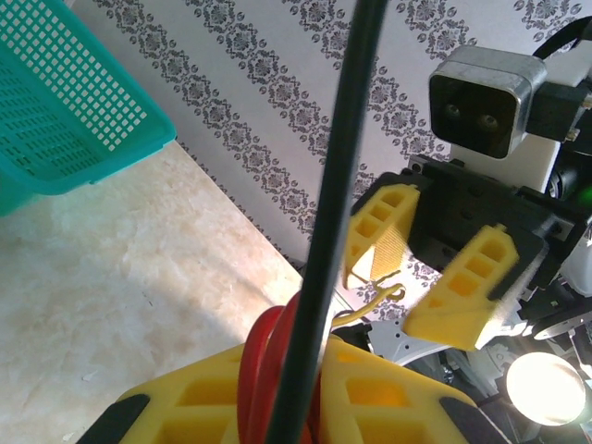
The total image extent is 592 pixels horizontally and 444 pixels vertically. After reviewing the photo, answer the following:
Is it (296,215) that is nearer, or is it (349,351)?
(349,351)

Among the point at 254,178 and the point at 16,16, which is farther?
the point at 254,178

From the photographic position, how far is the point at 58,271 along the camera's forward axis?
0.381 metres

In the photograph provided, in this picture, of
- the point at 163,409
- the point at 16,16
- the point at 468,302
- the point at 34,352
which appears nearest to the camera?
the point at 163,409

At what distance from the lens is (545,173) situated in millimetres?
190

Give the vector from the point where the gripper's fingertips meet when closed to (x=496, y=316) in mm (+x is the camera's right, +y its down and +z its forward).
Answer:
(89, 6, 64)

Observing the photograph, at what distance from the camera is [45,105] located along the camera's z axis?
1.604 ft

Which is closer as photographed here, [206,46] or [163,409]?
[163,409]

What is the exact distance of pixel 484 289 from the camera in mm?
155

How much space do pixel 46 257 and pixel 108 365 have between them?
5.16 inches

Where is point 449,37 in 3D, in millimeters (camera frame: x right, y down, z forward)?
(266, -313, 601)

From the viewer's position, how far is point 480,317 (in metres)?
0.151

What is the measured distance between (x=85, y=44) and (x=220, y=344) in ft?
1.447

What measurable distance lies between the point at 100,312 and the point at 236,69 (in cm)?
50.4

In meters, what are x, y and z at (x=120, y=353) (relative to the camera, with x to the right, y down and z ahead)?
(-0.179, 0.136, 0.382)

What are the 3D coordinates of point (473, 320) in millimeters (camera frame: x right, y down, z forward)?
(77, 40, 153)

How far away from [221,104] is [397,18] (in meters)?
0.354

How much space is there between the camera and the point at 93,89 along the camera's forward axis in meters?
0.496

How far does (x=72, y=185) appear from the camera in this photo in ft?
1.066

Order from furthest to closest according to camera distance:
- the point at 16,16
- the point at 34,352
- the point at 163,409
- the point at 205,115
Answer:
the point at 205,115 > the point at 16,16 > the point at 34,352 > the point at 163,409

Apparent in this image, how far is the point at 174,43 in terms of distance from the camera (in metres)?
0.692

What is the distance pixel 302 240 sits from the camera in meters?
0.820

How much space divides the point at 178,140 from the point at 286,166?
0.239 m

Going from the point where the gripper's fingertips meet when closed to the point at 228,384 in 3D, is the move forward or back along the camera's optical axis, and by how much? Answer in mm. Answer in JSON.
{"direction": "back", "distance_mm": 22}

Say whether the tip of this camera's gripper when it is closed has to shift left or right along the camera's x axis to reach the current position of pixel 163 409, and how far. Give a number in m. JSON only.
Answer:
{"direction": "left", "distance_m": 0.022}

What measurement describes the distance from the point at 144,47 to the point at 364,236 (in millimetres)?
700

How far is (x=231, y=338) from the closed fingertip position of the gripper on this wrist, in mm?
453
